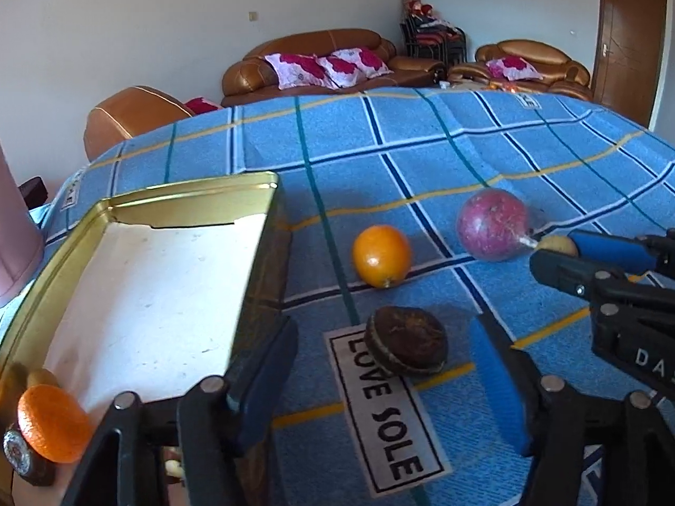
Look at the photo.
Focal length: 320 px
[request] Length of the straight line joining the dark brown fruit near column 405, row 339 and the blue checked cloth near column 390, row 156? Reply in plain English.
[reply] Roughly 21.7 centimeters.
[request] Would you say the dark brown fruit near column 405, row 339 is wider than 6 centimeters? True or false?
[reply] False
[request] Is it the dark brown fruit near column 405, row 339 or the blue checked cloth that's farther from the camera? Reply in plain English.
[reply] The blue checked cloth.
